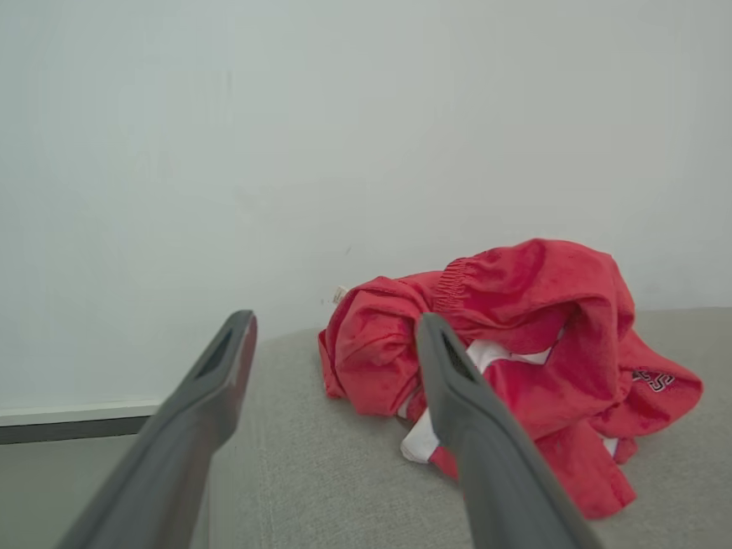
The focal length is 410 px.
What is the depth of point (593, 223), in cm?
77.5
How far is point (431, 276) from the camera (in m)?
0.312
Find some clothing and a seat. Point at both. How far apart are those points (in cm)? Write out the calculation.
Clothing: at (544, 332), depth ≈ 25.5 cm
Seat: at (728, 483), depth ≈ 26.5 cm
Offset in the image plane ≈ 17.5 cm
Depth offset = 26.5 - 25.5 = 1.0 cm
Straight-line distance = √(offset in the image plane² + depth offset²) = √(17.5² + 1.0²) = 17.5 cm
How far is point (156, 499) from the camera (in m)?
0.062
